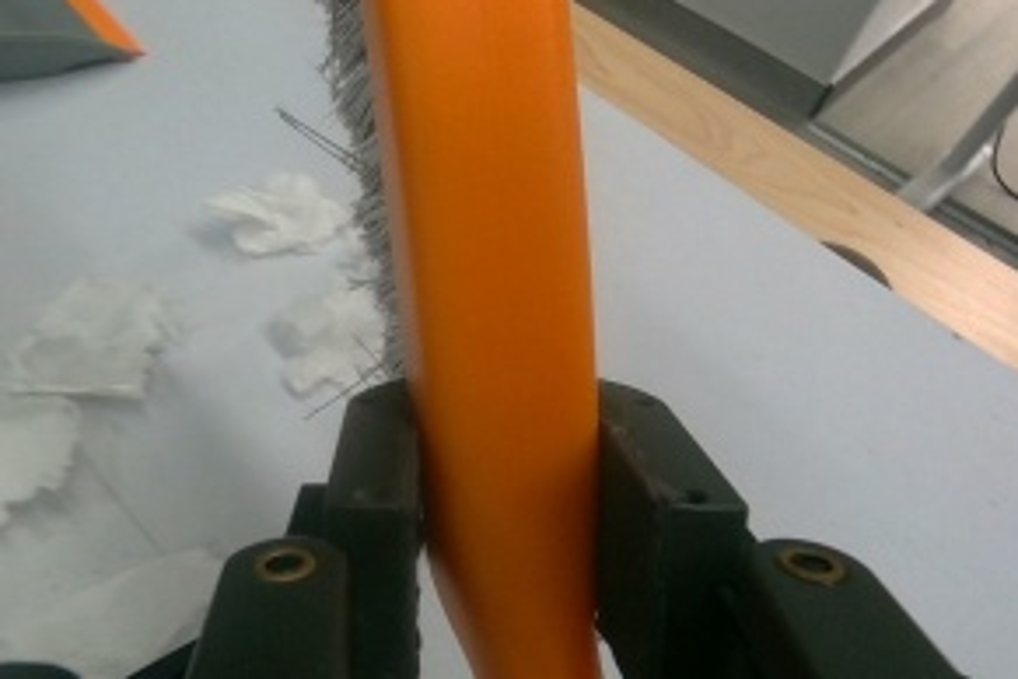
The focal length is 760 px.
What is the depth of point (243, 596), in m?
0.066
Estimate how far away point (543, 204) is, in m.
0.084
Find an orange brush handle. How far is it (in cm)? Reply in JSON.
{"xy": [467, 40], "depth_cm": 8.0}
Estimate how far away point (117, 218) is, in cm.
29.8
